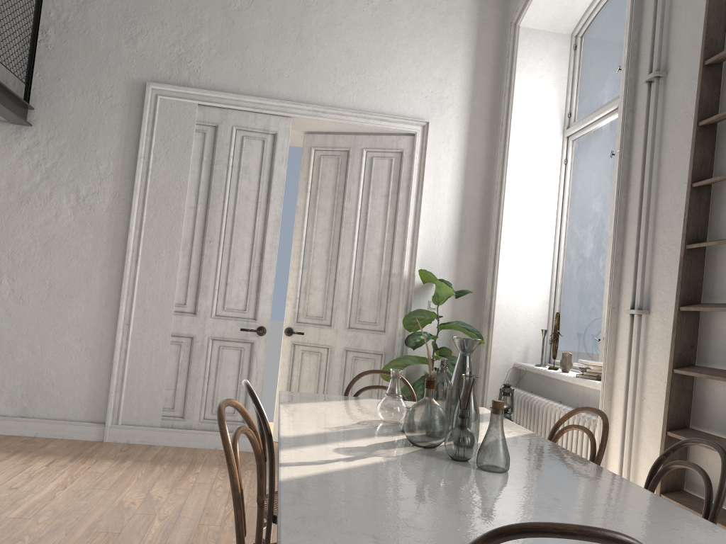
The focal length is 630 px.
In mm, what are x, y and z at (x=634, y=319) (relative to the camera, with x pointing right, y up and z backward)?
(1334, -205, -3085)

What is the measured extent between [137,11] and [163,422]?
339 centimetres

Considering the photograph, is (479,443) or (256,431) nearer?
(256,431)

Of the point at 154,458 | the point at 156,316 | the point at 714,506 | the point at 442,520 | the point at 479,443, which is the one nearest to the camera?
the point at 442,520

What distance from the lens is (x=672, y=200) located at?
2884mm

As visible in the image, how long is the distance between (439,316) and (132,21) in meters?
3.51

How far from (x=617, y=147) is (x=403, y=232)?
1.85 m

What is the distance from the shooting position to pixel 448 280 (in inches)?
215

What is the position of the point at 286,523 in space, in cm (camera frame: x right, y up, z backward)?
(-16, -50, -128)

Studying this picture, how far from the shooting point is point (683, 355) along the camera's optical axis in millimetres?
2585

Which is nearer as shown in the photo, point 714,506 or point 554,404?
point 714,506

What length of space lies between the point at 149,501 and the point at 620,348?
277 cm

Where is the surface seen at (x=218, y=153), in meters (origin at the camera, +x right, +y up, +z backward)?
(-1.21, 1.04, -5.26)

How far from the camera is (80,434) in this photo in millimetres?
4975

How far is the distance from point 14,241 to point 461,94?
12.8 feet

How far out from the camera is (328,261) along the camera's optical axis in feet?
18.4

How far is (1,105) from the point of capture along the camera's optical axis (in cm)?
450

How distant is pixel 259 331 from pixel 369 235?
4.18ft

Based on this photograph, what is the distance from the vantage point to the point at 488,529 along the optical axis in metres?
1.37

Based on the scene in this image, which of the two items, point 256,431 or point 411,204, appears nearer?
point 256,431

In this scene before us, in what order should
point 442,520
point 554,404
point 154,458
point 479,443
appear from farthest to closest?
1. point 154,458
2. point 554,404
3. point 479,443
4. point 442,520

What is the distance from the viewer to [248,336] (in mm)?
5228

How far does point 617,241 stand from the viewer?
3.26 m
